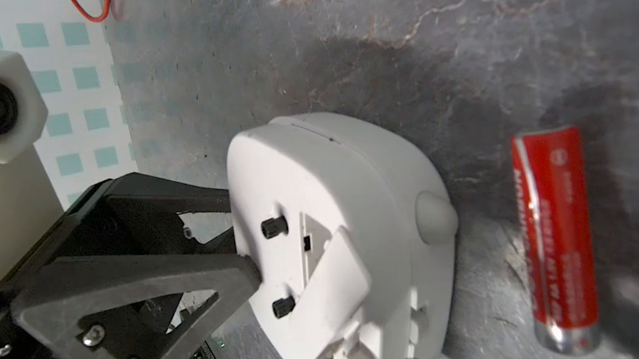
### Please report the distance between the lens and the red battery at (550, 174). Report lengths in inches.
3.1

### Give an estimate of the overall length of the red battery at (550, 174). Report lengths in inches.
1.9

